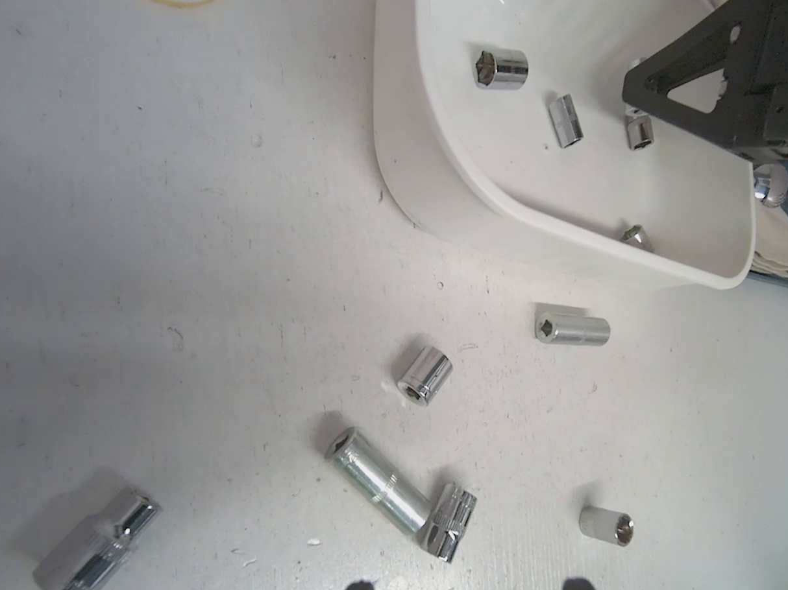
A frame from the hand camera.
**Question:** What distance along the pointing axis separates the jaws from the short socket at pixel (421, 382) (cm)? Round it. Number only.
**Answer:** 10

